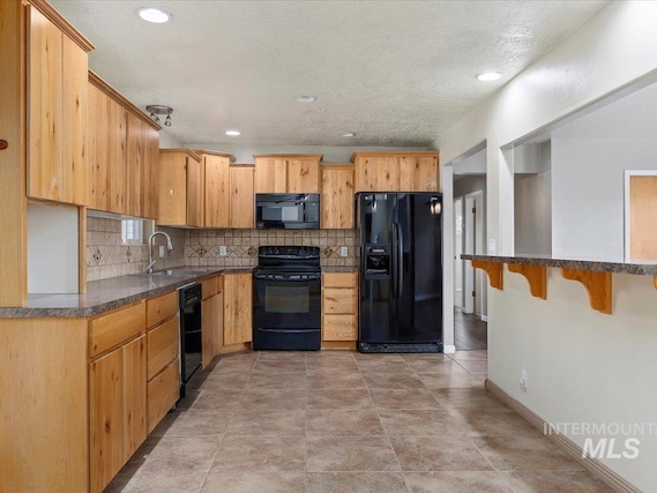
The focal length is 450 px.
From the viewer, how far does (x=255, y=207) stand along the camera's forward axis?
516cm

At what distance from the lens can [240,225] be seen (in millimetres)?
5232

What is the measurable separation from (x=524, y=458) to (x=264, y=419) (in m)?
1.57

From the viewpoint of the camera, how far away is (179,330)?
3166mm

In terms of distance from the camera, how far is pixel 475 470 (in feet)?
7.73

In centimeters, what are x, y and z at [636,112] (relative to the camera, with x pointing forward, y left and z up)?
(375, -250, 109)

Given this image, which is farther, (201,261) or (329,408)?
(201,261)

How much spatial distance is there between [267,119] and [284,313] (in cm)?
204

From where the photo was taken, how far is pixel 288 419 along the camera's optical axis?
3013mm

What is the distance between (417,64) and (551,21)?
0.83m

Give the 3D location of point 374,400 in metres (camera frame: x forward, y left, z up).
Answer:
(3.42, -0.35, -1.15)

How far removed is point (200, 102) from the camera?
3759 mm

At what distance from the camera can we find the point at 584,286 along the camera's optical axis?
89.0 inches

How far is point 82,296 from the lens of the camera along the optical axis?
2.16m

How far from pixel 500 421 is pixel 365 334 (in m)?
2.03

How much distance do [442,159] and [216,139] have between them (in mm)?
2547

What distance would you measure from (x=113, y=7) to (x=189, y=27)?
1.26 feet

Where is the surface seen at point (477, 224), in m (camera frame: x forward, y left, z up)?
(7.36, -2.39, 0.35)

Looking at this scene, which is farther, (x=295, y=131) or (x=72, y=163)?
(x=295, y=131)

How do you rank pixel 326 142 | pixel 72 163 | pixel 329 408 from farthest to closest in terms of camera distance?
pixel 326 142 > pixel 329 408 > pixel 72 163

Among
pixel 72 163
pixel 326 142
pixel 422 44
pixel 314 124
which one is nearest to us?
pixel 72 163

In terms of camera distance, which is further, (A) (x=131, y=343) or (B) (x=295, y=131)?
(B) (x=295, y=131)

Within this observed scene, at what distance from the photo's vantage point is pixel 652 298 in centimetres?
193
